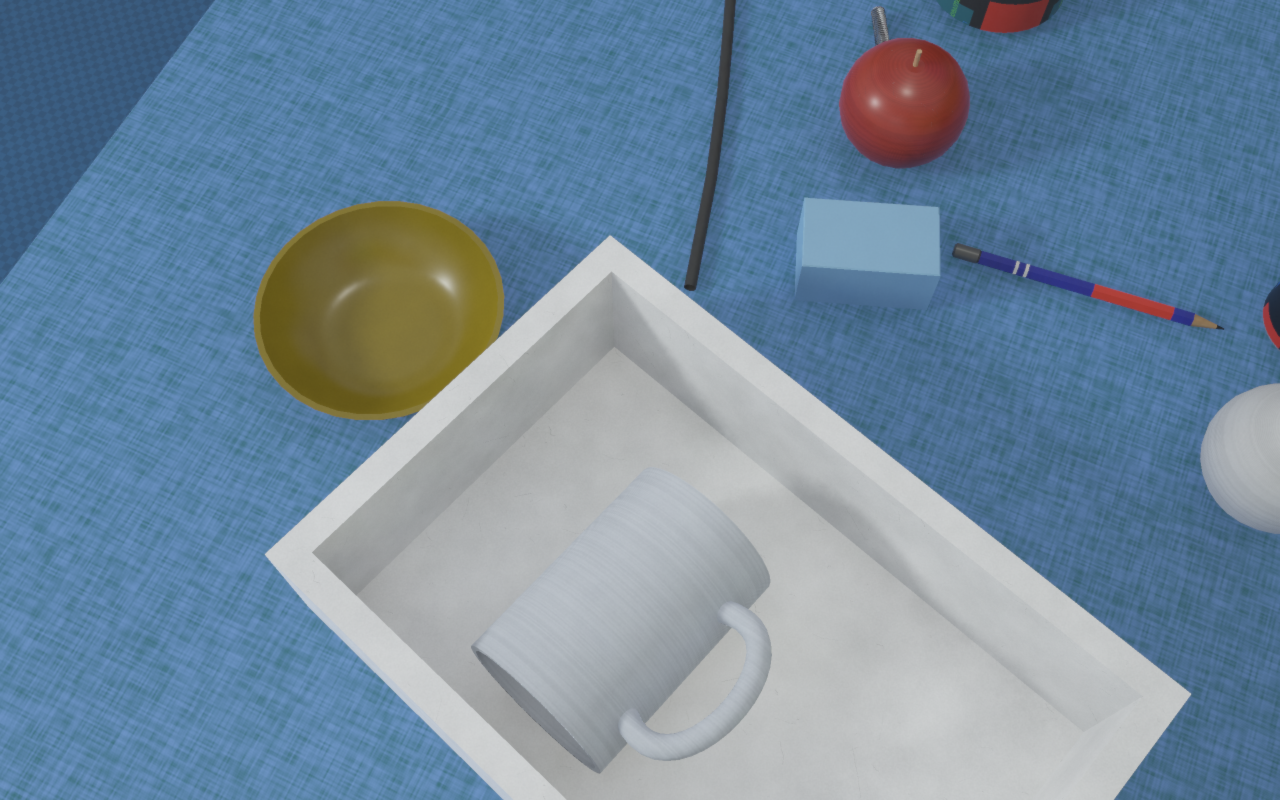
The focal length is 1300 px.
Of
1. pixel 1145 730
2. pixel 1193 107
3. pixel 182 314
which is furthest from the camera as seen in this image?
pixel 1193 107

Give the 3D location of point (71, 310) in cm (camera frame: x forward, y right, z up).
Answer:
(64.5, -28.2, 4.4)

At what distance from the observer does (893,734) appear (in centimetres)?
55.6

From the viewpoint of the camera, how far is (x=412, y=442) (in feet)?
1.753

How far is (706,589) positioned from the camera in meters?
0.516

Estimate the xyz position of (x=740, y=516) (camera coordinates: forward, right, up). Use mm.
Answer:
(597, 46, -53)

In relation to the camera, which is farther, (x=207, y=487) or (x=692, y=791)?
(x=207, y=487)

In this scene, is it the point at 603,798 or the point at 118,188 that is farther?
the point at 118,188

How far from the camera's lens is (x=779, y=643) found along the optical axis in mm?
572

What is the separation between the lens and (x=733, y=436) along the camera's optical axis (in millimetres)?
605

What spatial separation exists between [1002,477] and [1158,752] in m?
0.136

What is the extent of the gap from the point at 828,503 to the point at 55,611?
348 mm

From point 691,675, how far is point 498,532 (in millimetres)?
109

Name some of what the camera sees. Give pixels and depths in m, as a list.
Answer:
- bowl (377, 309): 0.641 m
- block (867, 253): 0.620 m

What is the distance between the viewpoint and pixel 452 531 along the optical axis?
1.948ft

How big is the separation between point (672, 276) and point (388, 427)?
6.27 inches

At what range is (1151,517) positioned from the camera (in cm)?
60.0

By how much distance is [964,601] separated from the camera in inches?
21.58
